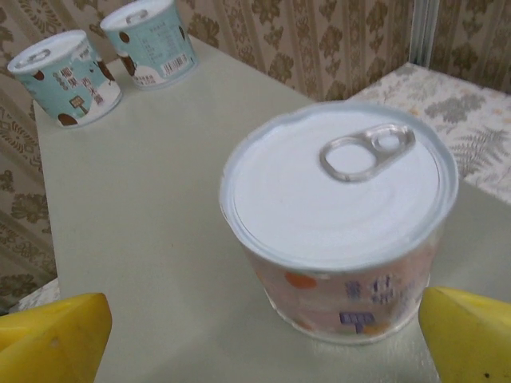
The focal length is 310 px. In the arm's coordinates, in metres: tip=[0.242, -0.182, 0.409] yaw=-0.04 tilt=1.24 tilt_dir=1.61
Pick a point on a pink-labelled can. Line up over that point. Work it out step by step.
Pink-labelled can: at (339, 191)
Where the gripper would land: (289, 353)
Gap right in the picture ≈ 0.028 m
Gap up in the picture ≈ 0.027 m
Picture right, in the arm's axes = (cos(yaw), sin(yaw)) = (cos(-0.04), sin(-0.04)) = (0.999, -0.040)
Picture up, in the arm's axes = (-sin(yaw), cos(yaw)) = (0.040, 0.999)
Move = gap right * picture right + gap up * picture up = 0.028 * (0.999, -0.040) + 0.027 * (0.040, 0.999) = (0.029, 0.026) m
Target = tip + move = (0.242, -0.182) + (0.029, 0.026) = (0.271, -0.156) m
Length of the move = sqrt(0.029^2 + 0.026^2) = 0.039 m
Lined up to begin with (within 0.02 m)? 0.039 >= 0.02, so no
